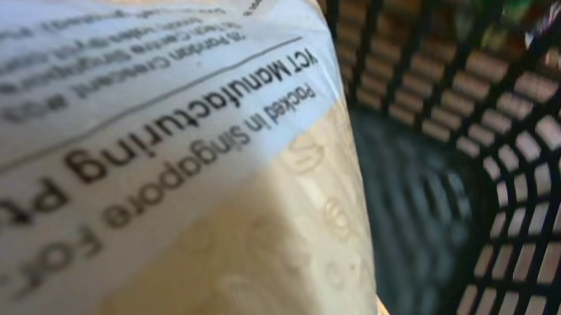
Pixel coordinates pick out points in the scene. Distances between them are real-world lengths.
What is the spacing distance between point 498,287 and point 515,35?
174mm

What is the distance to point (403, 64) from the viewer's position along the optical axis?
10.33 inches

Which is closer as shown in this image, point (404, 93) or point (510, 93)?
point (510, 93)

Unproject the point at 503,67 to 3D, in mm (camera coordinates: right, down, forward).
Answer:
(153, -62, 215)

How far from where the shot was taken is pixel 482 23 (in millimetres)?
198

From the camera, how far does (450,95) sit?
0.262m

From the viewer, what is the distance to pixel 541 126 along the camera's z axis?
0.226 meters

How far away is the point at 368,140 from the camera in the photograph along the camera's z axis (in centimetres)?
33.8

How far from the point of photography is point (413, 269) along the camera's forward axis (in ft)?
0.951

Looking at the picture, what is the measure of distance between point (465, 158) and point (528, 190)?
6.7cm

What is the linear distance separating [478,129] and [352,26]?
14.1cm

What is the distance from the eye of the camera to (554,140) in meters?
0.221

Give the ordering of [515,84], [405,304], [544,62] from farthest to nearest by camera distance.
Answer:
[405,304]
[515,84]
[544,62]

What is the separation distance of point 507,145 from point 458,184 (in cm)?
6.4

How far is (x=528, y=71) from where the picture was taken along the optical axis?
206 millimetres

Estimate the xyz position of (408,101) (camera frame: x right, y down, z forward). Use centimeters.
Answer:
(11.9, -5.2, 29.6)

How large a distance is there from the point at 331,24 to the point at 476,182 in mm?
202

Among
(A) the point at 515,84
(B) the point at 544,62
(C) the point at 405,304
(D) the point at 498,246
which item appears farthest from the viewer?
(C) the point at 405,304

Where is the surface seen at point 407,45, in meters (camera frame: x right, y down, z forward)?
(0.098, -0.086, 0.245)

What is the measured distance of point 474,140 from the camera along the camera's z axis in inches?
11.25

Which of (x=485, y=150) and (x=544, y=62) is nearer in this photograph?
(x=544, y=62)

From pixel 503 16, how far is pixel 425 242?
0.197 meters

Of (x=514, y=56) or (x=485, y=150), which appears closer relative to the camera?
(x=514, y=56)
